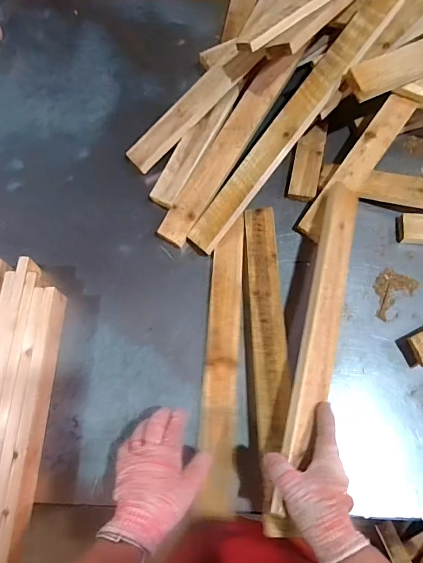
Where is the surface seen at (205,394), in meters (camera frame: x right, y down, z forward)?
(-0.009, 0.176, 0.564)

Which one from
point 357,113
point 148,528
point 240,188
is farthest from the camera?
point 357,113

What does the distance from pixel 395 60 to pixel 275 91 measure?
0.194 metres

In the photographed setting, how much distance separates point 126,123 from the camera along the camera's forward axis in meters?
0.791

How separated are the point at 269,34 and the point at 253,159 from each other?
6.93 inches

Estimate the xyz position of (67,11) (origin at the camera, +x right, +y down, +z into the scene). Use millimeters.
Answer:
(-301, -559, 901)

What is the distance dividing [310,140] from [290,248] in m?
0.215

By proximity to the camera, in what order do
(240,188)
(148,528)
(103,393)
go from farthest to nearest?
(240,188)
(103,393)
(148,528)

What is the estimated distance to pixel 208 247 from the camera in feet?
2.145

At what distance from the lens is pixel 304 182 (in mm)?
706

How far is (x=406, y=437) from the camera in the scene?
54.8cm

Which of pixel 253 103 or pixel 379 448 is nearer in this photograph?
pixel 379 448

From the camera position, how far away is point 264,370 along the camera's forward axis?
54.9 cm

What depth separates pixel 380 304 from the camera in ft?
2.072

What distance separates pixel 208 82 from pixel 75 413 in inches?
23.96

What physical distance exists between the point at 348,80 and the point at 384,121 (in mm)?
96

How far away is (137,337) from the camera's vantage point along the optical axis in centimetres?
62.3

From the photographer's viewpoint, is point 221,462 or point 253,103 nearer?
point 221,462

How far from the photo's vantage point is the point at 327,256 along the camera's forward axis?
22.75 inches

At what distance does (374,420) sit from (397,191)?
38.9 cm

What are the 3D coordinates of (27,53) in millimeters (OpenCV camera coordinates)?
(-375, -458, 869)

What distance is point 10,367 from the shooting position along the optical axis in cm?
56.0

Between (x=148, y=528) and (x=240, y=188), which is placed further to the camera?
(x=240, y=188)
